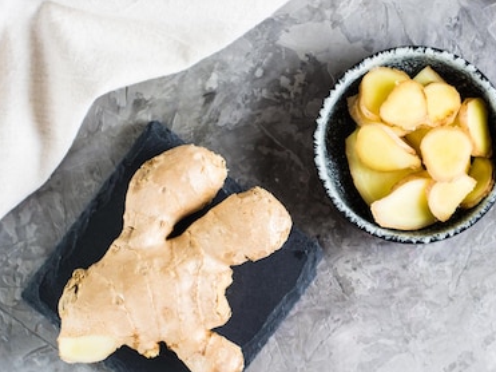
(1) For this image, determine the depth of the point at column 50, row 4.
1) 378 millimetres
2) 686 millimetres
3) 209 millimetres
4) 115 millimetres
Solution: 2
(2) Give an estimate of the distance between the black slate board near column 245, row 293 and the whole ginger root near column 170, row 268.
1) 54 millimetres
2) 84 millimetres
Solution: 1
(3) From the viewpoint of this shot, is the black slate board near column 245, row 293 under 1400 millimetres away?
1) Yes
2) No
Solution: 1
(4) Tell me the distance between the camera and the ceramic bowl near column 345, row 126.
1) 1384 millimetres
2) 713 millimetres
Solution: 2
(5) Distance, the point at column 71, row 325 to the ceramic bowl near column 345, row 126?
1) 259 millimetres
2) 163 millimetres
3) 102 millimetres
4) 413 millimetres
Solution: 2
